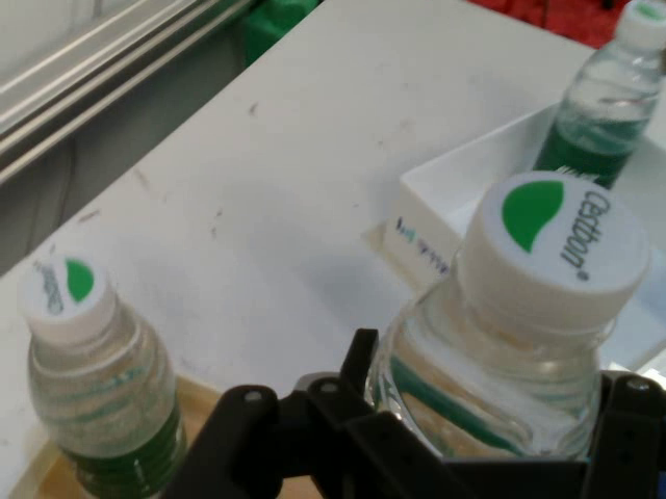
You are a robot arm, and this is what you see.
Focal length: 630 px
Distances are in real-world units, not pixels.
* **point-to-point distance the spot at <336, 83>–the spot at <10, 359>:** 0.393 m
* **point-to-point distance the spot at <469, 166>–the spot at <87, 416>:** 0.335 m
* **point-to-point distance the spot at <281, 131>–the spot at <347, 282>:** 0.182 m
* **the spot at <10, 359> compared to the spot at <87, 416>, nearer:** the spot at <87, 416>
